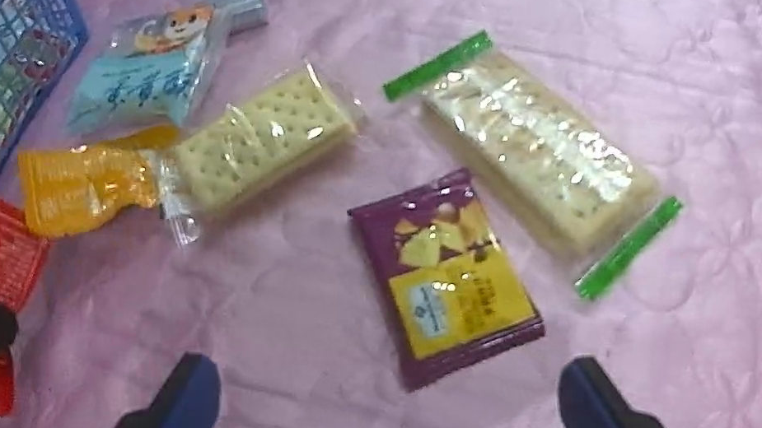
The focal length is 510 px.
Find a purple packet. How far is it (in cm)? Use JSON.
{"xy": [457, 303], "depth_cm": 18.2}
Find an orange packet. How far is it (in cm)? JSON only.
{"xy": [81, 188], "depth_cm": 20.2}
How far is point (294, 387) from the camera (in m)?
0.180
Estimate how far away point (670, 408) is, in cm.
16.0
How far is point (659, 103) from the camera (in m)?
0.232
